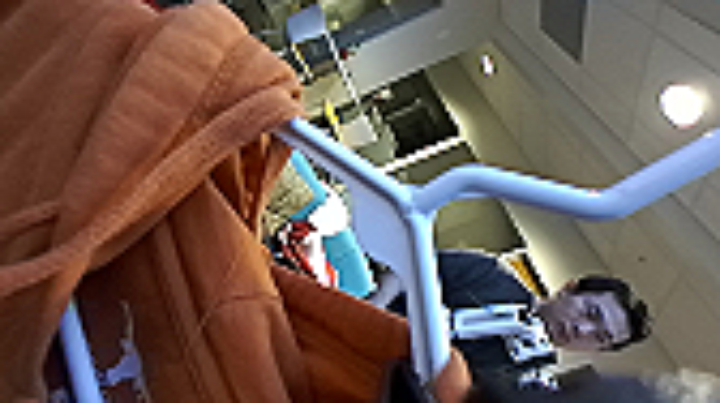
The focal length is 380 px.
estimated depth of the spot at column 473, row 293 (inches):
39.7
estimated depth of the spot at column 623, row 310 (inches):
39.8
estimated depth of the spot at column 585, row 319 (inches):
40.8
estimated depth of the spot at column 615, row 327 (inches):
39.7
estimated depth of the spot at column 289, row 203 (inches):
61.5
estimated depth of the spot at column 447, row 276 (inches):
40.6
